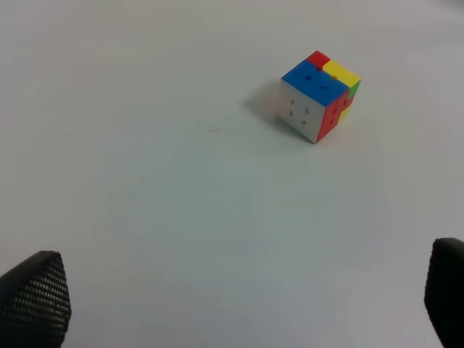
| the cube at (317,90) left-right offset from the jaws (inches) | 3.1 to the right |
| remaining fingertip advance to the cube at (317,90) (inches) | 12.2 |
